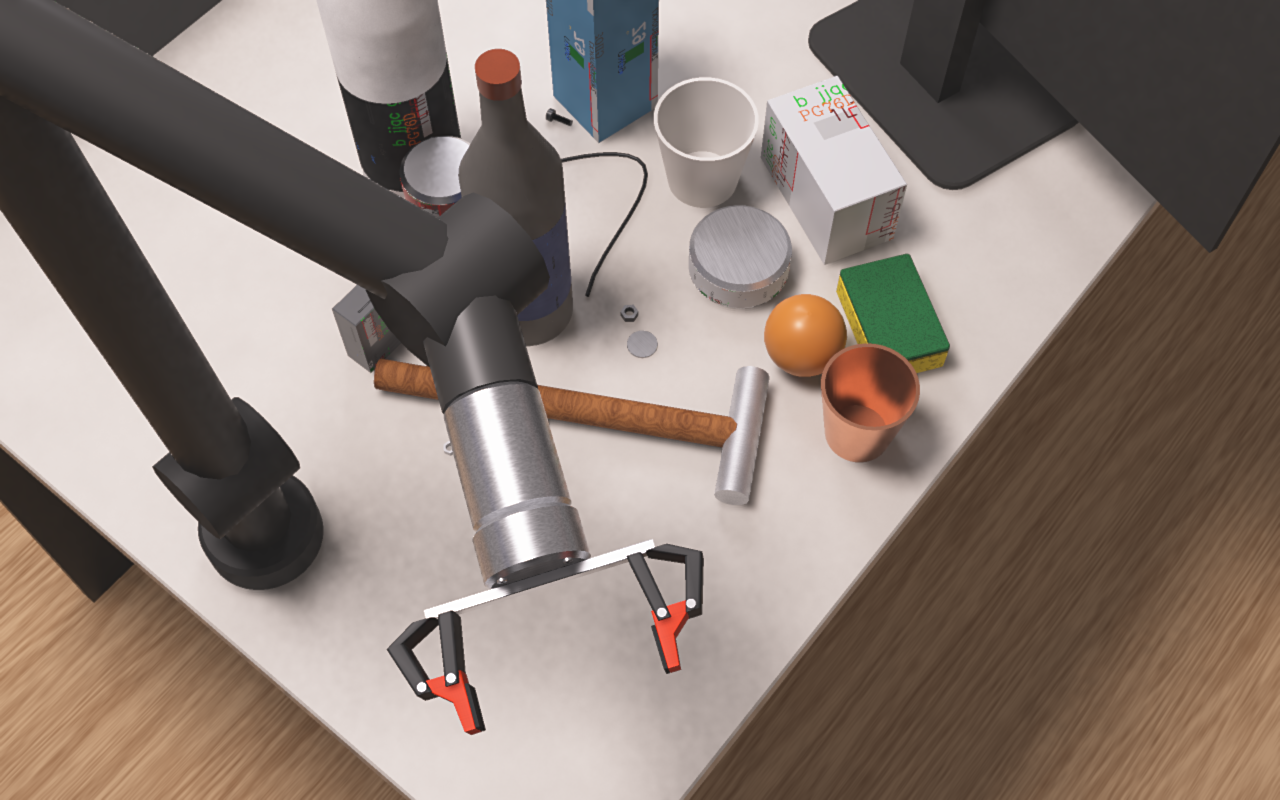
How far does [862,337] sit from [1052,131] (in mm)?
285

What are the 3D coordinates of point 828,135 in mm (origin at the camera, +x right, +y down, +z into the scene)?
(155, -218, 1242)

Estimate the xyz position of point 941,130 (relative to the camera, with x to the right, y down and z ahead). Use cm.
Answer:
(26.6, -23.8, 133.1)

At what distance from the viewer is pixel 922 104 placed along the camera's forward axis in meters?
1.345

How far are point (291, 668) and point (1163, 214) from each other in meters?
1.494

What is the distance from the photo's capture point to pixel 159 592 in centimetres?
186.1

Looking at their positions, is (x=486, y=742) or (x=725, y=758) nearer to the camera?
(x=486, y=742)

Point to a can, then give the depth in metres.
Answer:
(739,256), 1.239 metres

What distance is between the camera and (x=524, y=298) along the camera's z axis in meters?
0.813

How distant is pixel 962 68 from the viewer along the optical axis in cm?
132.1

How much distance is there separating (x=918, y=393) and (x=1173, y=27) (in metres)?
0.317

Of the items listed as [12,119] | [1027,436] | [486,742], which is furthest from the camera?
[1027,436]

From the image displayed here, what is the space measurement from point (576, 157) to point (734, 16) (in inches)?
8.64

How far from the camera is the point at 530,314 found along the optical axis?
3.924 ft

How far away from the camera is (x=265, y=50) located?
1.388 metres

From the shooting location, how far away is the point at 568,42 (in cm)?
126.4

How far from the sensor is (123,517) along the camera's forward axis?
1167mm

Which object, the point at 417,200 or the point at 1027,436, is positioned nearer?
the point at 417,200

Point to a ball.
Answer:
(804, 334)
